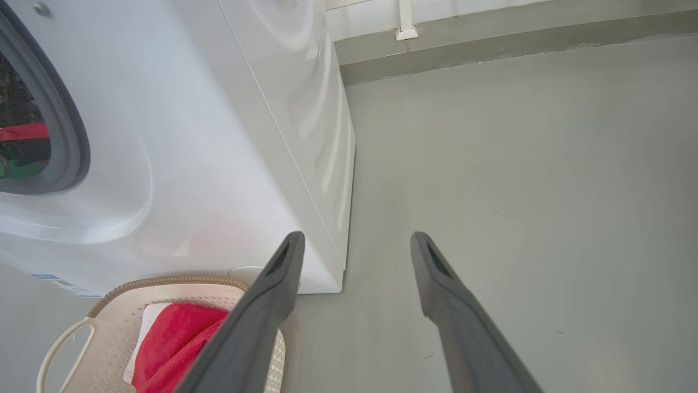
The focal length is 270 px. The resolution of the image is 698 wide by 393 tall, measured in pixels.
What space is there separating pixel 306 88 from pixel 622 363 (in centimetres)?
52.5

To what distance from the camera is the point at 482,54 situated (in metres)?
0.82

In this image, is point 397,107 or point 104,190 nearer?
point 104,190

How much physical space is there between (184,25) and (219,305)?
15.74 inches

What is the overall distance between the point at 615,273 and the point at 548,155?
260 mm

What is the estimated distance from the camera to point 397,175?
1.986 feet

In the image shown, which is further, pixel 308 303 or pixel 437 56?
pixel 437 56

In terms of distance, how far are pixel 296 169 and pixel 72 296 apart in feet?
2.37

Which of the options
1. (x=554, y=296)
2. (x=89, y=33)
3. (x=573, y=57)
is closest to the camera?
(x=89, y=33)

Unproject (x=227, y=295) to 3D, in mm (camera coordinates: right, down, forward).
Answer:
(-175, 145, 389)

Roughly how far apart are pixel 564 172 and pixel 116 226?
74.3 centimetres

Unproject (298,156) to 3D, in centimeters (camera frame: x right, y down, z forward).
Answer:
(-5.6, -4.4, 30.1)

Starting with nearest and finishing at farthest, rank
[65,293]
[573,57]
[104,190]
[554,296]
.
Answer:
[104,190] < [554,296] < [65,293] < [573,57]

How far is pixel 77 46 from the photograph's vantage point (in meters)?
0.17

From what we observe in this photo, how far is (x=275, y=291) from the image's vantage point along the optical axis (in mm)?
75

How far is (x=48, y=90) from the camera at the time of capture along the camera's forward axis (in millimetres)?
203

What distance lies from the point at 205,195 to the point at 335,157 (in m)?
0.25

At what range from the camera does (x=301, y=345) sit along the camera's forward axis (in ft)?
1.38

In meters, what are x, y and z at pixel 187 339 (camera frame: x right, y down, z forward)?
(-0.231, 0.208, 0.381)

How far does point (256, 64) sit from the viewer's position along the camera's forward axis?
22.6 centimetres

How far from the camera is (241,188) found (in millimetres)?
250

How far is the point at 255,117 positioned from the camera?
0.718 ft

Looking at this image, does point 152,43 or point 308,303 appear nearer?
point 152,43
